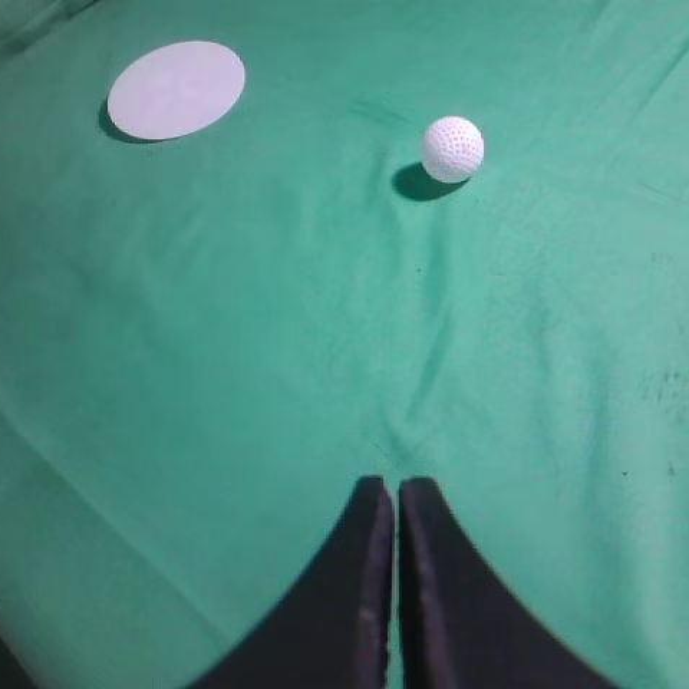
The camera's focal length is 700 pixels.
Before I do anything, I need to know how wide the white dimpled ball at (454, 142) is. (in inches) Approximately 1.5 in.
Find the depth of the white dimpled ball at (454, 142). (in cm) Roughly 42.7 cm from the viewpoint.
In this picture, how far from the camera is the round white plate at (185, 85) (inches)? 23.9 in or so.
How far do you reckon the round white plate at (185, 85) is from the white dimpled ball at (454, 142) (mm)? 295 mm or so.
